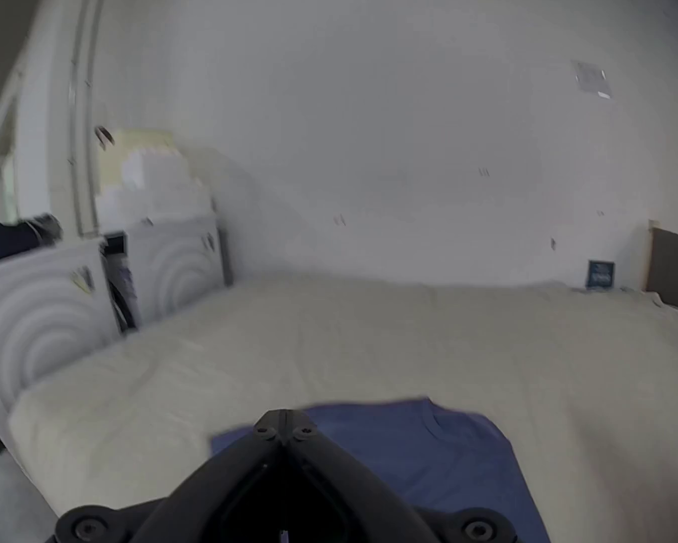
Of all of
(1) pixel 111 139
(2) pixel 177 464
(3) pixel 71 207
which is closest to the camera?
(2) pixel 177 464

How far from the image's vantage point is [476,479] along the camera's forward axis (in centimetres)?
29.0

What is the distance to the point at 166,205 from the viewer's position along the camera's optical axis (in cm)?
102.0

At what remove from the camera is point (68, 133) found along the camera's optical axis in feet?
3.398

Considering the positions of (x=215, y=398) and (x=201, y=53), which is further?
(x=201, y=53)

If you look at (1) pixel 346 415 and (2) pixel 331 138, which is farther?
(2) pixel 331 138

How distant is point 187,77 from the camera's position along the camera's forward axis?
1255 mm

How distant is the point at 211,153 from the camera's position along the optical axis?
4.427 feet

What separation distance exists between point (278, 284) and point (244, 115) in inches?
34.55

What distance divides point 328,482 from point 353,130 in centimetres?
128.3

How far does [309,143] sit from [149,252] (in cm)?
83.6

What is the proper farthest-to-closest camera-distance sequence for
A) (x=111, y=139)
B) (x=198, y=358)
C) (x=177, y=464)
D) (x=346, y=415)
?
(x=111, y=139)
(x=198, y=358)
(x=346, y=415)
(x=177, y=464)

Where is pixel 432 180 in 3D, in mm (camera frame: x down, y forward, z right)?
(-376, 1128, 398)

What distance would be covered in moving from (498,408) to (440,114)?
109.0 cm

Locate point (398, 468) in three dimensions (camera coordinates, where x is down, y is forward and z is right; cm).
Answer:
(26.2, 32.2, 9.2)

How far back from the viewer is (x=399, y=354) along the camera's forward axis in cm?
61.1

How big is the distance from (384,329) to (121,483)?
66.5cm

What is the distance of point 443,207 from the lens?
1.142 meters

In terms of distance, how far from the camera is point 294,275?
1323mm

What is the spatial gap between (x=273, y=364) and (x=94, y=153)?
1818 millimetres

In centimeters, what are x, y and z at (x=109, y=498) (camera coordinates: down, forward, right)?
(31.1, 20.8, -29.4)

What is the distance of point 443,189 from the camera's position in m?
1.125

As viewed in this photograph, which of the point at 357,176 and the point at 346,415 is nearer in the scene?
the point at 346,415
